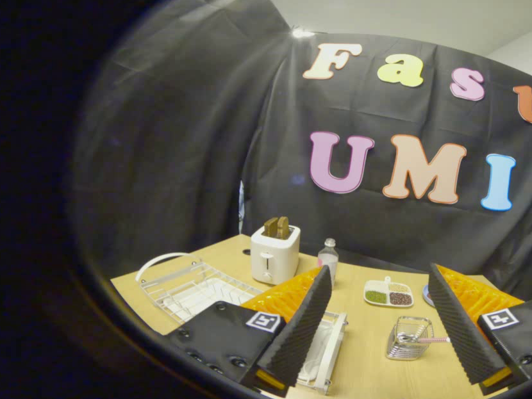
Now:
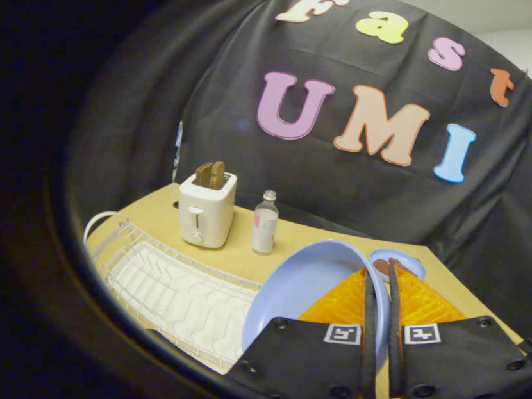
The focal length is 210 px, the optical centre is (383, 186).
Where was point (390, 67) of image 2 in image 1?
[419, 111]
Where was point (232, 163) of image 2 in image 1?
[294, 217]
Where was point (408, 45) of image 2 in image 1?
[430, 85]
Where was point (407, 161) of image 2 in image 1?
[454, 198]
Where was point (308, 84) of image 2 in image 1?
[350, 140]
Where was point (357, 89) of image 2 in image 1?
[394, 139]
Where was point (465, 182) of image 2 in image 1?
[514, 208]
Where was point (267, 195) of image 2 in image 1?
[328, 242]
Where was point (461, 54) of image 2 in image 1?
[480, 81]
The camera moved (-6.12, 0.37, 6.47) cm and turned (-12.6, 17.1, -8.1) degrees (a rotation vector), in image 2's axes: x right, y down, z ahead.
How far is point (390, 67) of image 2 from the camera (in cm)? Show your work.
In image 1: (419, 111)
Lens distortion: too large to triangulate
Depth ~ 82.2 cm
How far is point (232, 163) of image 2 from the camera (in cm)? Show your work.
In image 1: (294, 217)
Lens distortion: too large to triangulate
Depth ~ 75.9 cm
